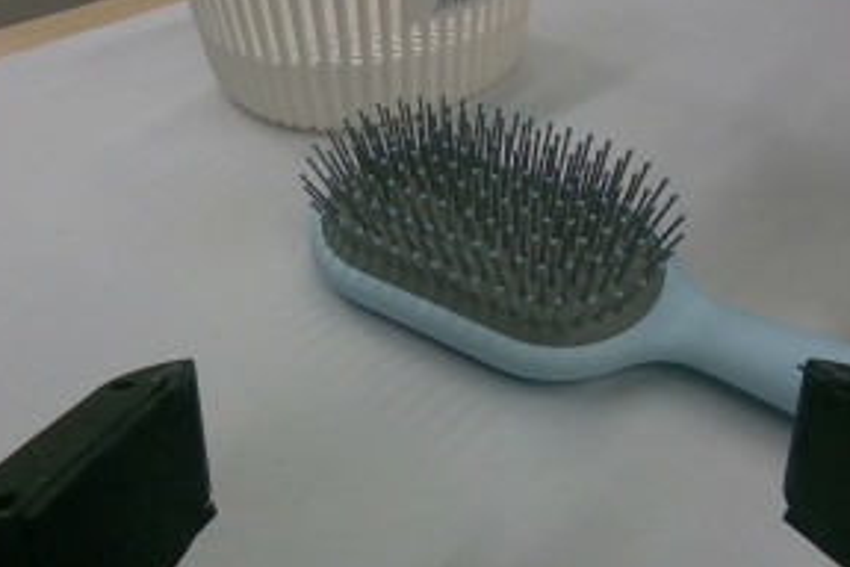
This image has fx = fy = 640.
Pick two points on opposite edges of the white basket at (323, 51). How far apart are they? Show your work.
Actual size ~ 13.4 cm
Opposite edges: (208, 57), (517, 57)
Size in the image = 517 - 208 = 309 px
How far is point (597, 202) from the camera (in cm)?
18.8
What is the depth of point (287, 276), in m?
0.21
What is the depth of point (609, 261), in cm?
17.5
